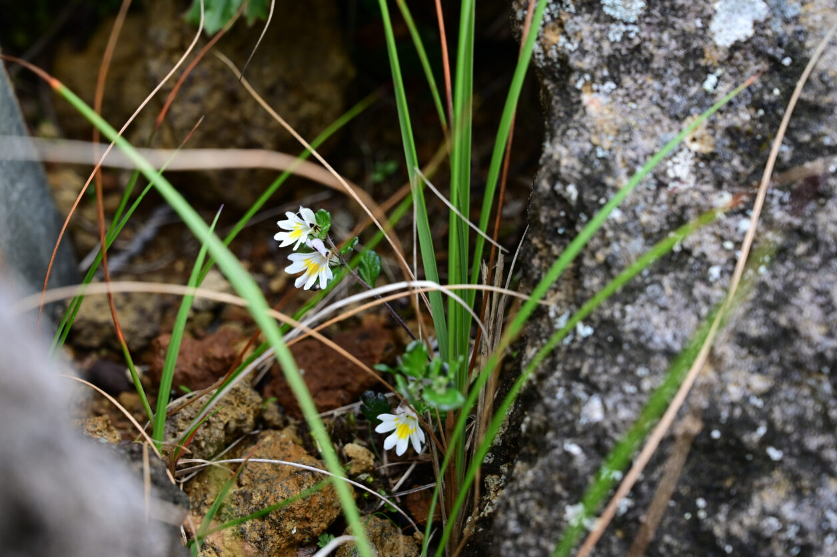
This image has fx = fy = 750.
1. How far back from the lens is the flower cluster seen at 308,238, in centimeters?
17.3 centimeters.
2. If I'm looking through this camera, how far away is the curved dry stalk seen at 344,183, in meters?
0.170 meters.
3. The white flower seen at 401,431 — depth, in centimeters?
17.1 centimeters.
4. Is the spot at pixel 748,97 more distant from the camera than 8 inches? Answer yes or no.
No.
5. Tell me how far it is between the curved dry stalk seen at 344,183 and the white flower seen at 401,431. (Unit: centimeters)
5.8 centimeters.
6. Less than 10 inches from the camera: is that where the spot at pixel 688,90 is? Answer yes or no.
Yes.
